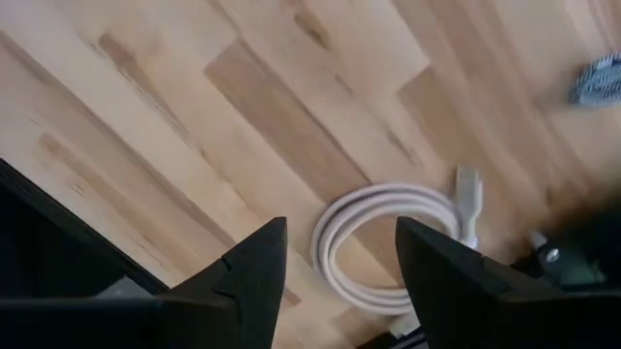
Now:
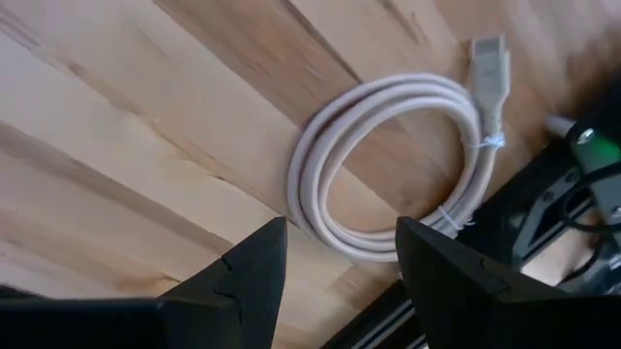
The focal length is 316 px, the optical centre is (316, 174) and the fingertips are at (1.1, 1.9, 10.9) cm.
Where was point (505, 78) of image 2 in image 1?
[478, 200]
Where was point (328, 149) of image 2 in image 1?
[342, 221]
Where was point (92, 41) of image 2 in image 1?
[215, 139]
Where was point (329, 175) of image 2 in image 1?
[340, 238]
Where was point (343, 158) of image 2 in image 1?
[353, 229]
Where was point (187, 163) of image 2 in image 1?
[251, 213]
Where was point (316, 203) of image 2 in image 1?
[327, 254]
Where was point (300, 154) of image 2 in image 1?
[324, 220]
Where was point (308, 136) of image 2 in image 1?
[332, 210]
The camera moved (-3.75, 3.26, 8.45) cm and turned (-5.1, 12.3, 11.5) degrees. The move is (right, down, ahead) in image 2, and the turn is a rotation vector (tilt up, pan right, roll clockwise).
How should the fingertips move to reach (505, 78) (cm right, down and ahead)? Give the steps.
In image 1: (478, 200)
Lens distortion: small
With the camera's turn undone = (478, 200) rotated by (5.1, -12.3, -11.5) degrees = (399, 147)
Disparity in x = 399 - 505 = -106 px
Pixels from centre = 399 - 316 = 83 px
Depth = (focal length × move right - pixels from centre × move ahead) / disparity = (316 × (-3.75) - 83 × 8.45) / (-106) = (-1185 - 701.35) / (-106) = -1886.35 / (-106) = 17.8 cm
Right of the camera ≈ 10.8 cm
Down from the camera ≈ -5.5 cm
Offset = (right, down, depth) - fingertips = (10.8, -5.5, 17.8) - (1.1, 1.9, 10.9) = (9.7, -7.4, 6.9) cm
Would closing now pinch that exact spot? no
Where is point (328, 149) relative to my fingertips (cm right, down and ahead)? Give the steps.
In image 1: (342, 221)
Lens distortion: small
With the camera's turn undone = (342, 221) rotated by (5.1, -12.3, -11.5) degrees = (280, 193)
Disparity in x = 280 - 328 = -48 px
Pixels from centre = 280 - 316 = -36 px
Depth = (focal length × move right - pixels from centre × move ahead) / disparity = (316 × (-3.75) - (-36) × 8.45) / (-48) = (-1185 - (-304.2)) / (-48) = -880.8 / (-48) = 18.3 cm
Right of the camera = (x - centre x) × depth / focal length = (328 - 316) × 18.3 / 316 = 0.7 cm
Down from the camera = (y - centre y) × depth / focal length = (149 - 174) × 18.3 / 316 = -1.4 cm
Offset = (right, down, depth) - fingertips = (0.7, -1.4, 18.3) - (1.1, 1.9, 10.9) = (-0.4, -3.3, 7.4) cm
Would closing now pinch that exact spot? no
